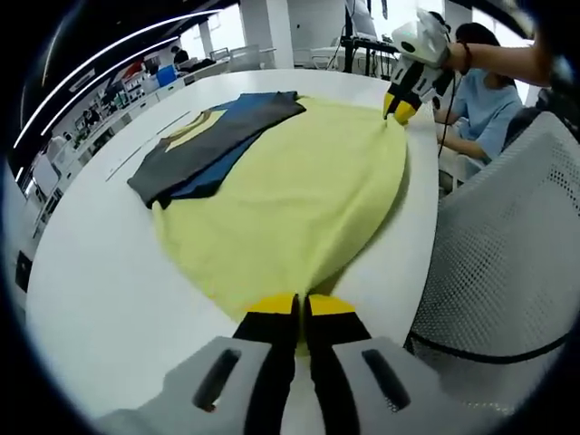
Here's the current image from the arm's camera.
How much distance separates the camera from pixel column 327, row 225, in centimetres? roughly 15.6 centimetres
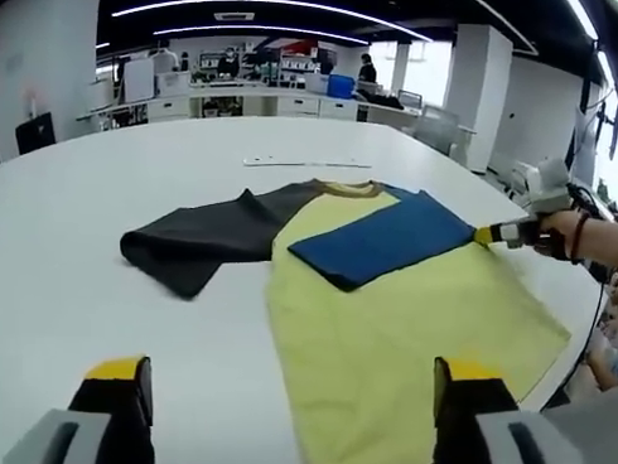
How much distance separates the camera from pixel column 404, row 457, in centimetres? roughly 12.6 centimetres
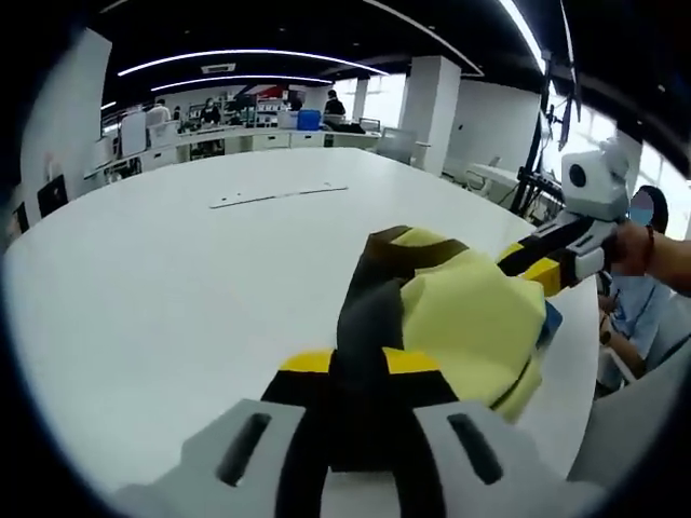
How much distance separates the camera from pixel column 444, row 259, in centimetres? roughly 16.2 centimetres
